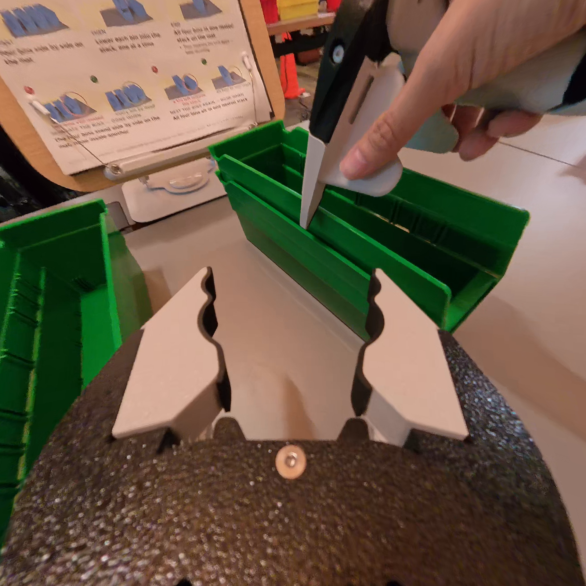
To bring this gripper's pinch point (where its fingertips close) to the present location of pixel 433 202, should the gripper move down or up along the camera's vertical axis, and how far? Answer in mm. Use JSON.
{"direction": "up", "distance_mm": 64}

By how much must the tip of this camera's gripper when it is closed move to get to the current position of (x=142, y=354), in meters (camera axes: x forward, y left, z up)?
(-0.074, 0.048, -0.034)

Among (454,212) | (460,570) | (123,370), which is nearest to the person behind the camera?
(460,570)

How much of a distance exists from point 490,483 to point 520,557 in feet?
0.036

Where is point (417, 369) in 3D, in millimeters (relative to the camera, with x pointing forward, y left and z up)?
(74, -38, -23)

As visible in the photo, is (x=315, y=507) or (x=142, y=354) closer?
(x=315, y=507)

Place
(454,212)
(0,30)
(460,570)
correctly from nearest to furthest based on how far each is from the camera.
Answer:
(460,570), (454,212), (0,30)

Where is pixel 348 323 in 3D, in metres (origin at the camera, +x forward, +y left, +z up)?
(0.262, -0.059, -0.033)

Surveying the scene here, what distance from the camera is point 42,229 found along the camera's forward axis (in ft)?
0.858

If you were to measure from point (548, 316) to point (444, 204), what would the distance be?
188 millimetres

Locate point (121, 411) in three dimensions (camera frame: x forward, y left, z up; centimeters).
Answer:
(6.3, 4.4, -3.0)

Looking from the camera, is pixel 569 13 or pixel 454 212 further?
pixel 454 212

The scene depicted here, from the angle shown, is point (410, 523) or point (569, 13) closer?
point (410, 523)

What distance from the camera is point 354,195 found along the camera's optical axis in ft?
0.885

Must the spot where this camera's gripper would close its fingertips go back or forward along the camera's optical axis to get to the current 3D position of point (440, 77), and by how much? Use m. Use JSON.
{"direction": "back", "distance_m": 0.048}

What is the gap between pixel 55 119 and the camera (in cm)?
27.5

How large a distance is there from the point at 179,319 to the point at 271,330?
0.612ft

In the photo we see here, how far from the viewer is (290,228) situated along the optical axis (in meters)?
0.229

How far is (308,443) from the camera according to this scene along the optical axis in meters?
0.053

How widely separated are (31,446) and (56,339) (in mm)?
107

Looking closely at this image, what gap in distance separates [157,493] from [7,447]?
0.211 metres

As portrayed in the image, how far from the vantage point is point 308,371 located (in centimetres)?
24.5

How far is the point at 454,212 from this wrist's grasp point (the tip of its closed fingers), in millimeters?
152

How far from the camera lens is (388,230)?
25.6 cm

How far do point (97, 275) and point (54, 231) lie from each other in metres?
0.068

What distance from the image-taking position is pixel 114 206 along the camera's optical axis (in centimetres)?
44.6

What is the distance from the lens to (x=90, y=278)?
317 mm
